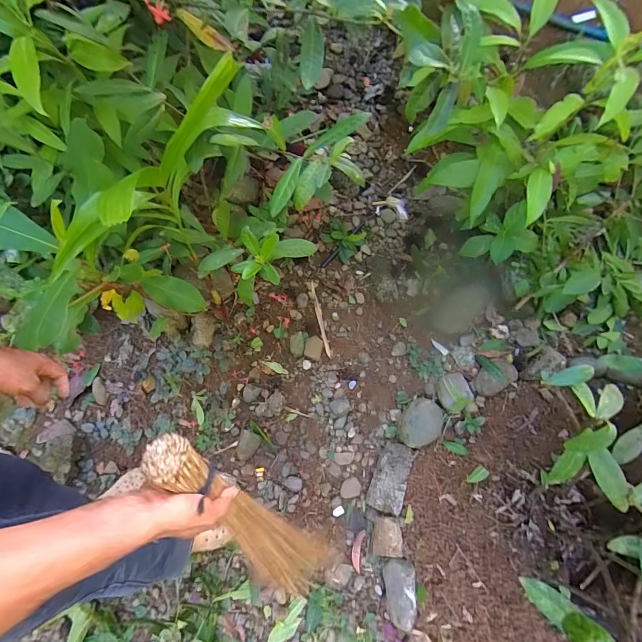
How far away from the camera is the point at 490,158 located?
708 mm

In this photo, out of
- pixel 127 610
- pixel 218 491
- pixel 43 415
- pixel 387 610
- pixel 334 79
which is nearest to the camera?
pixel 218 491

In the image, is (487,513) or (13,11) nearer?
(13,11)

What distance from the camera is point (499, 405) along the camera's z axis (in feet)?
2.885

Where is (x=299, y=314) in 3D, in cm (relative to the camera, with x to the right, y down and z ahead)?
(-6.2, -1.8, 104.7)

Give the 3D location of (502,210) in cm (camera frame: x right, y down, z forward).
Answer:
(40.8, -24.7, 80.0)

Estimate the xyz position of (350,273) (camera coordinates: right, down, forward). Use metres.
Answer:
(0.089, -0.143, 1.073)

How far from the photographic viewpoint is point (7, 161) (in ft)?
1.882

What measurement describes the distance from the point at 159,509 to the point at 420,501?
66.9 centimetres

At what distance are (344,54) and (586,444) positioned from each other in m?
1.367

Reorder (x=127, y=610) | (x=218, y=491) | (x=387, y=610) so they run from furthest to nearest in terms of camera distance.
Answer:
1. (x=127, y=610)
2. (x=387, y=610)
3. (x=218, y=491)

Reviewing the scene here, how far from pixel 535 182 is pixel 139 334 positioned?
107.7 centimetres

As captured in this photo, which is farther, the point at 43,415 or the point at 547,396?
the point at 43,415

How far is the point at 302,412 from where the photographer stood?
0.981m

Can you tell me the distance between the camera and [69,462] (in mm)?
977

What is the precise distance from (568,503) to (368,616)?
0.497 meters

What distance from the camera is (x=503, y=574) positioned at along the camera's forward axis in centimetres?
78.1

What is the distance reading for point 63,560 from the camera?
0.327 m

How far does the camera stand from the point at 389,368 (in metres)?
1.004

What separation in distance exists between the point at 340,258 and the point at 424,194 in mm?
326

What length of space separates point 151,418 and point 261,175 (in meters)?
0.792

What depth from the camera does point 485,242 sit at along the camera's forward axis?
82.3cm

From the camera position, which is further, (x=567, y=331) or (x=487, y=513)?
(x=567, y=331)
